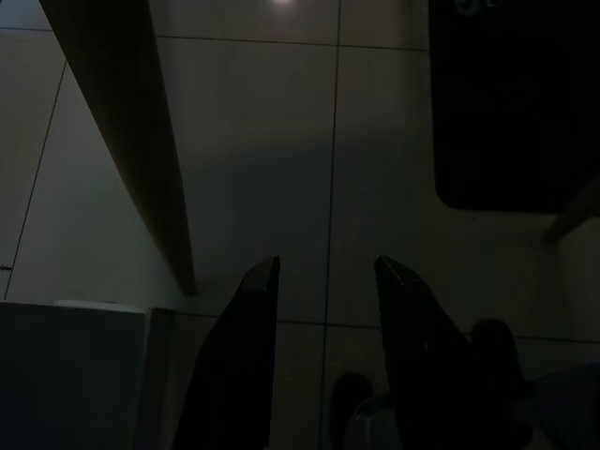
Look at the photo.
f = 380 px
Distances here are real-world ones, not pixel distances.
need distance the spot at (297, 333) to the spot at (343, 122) 42.7 centimetres
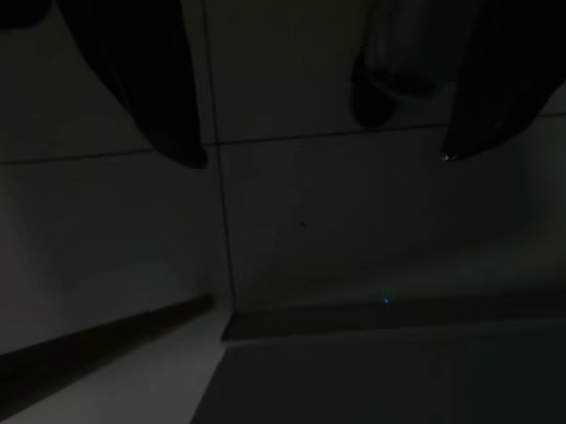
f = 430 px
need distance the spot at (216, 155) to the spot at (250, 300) 23.9 centimetres
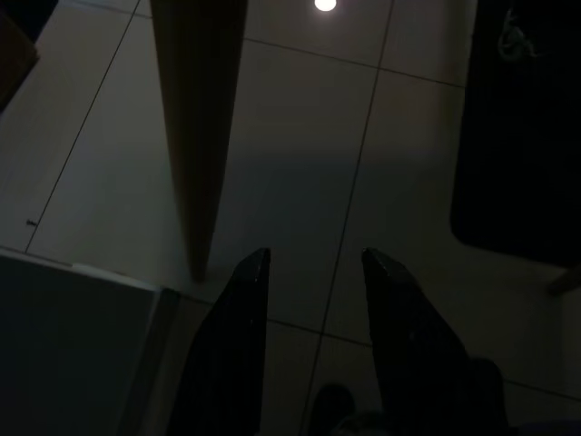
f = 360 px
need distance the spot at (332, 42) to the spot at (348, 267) 52.7 centimetres
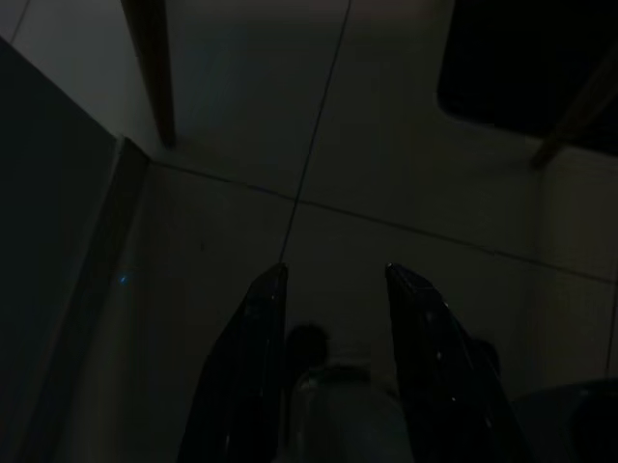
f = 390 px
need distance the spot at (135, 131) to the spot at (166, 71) 20.4 centimetres
